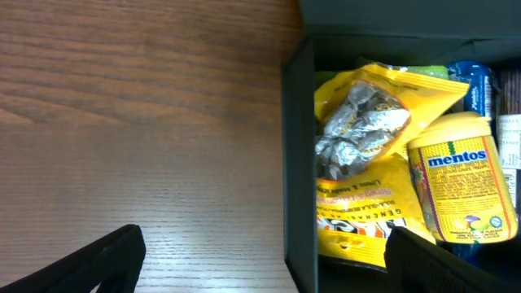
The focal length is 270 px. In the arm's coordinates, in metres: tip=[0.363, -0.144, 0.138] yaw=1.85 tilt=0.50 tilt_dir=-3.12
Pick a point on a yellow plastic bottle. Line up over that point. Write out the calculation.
Yellow plastic bottle: pixel (461, 190)
Where the gripper would land: (239, 187)
Offset right in the image ~ 0.152 m
Offset up in the image ~ 0.007 m
Image right, in the arm's axes = (cos(yaw), sin(yaw)) = (cos(1.85), sin(1.85)) = (-0.276, 0.961)
Image up, in the arm's axes = (-sin(yaw), cos(yaw)) = (-0.961, -0.276)
Move = offset right * image right + offset up * image up = 0.152 * (-0.276, 0.961) + 0.007 * (-0.961, -0.276) = (-0.049, 0.144) m
New position = tip + move = (0.363, -0.144) + (-0.049, 0.144) = (0.314, 0.000) m
Distance to move = sqrt((-0.049)**2 + 0.144**2) = 0.152 m
Lined up before the move (within 0.02 m)? 0.152 >= 0.02, so no
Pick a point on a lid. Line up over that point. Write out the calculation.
Lid: pixel (461, 125)
Where the gripper would land: (239, 187)
Offset right in the image ~ 0.156 m
Offset up in the image ~ 0.053 m
Image right, in the arm's axes = (cos(yaw), sin(yaw)) = (cos(1.85), sin(1.85)) = (-0.276, 0.961)
Image up, in the arm's axes = (-sin(yaw), cos(yaw)) = (-0.961, -0.276)
Move = offset right * image right + offset up * image up = 0.156 * (-0.276, 0.961) + 0.053 * (-0.961, -0.276) = (-0.094, 0.135) m
New position = tip + move = (0.363, -0.144) + (-0.094, 0.135) = (0.269, -0.009) m
Distance to move = sqrt((-0.094)**2 + 0.135**2) = 0.165 m
Lined up before the move (within 0.02 m)? 0.165 >= 0.02, so no
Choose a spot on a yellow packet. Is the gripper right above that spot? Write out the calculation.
Yellow packet: pixel (368, 203)
Where the gripper would land: (239, 187)
Offset right in the image ~ 0.084 m
Offset up in the image ~ -0.002 m
Image right, in the arm's axes = (cos(yaw), sin(yaw)) = (cos(1.85), sin(1.85)) = (-0.276, 0.961)
Image up, in the arm's axes = (-sin(yaw), cos(yaw)) = (-0.961, -0.276)
Move = offset right * image right + offset up * image up = 0.084 * (-0.276, 0.961) + (-0.002) * (-0.961, -0.276) = (-0.021, 0.081) m
New position = tip + move = (0.363, -0.144) + (-0.021, 0.081) = (0.342, -0.063) m
Distance to move = sqrt((-0.021)**2 + 0.081**2) = 0.084 m
Lined up (within 0.02 m)? 0.084 >= 0.02, so no
